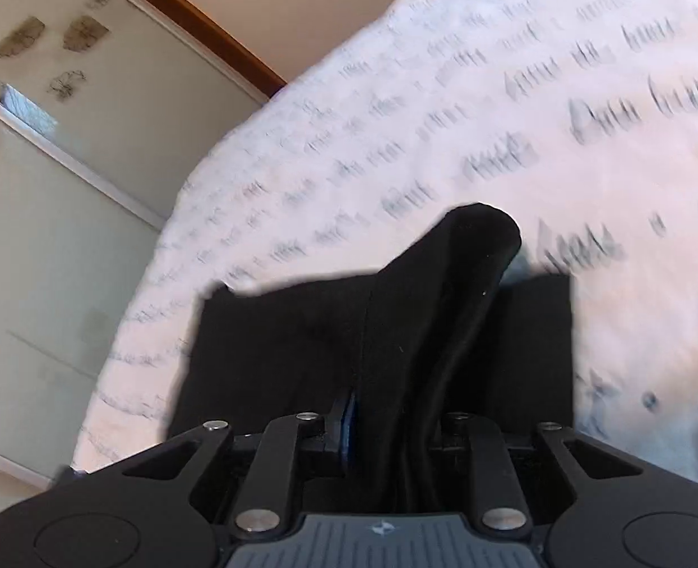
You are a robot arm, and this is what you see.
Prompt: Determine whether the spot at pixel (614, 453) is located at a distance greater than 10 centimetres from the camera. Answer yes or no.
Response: no

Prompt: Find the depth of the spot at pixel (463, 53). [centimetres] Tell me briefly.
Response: The camera sees the spot at pixel (463, 53) at a depth of 28.2 centimetres.

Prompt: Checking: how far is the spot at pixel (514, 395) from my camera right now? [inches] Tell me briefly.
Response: Looking through the camera, the spot at pixel (514, 395) is about 4.4 inches away.

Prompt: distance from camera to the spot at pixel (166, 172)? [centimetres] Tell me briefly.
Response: The spot at pixel (166, 172) lies at roughly 117.1 centimetres from the camera.

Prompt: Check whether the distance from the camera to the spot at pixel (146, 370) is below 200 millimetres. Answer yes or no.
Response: no

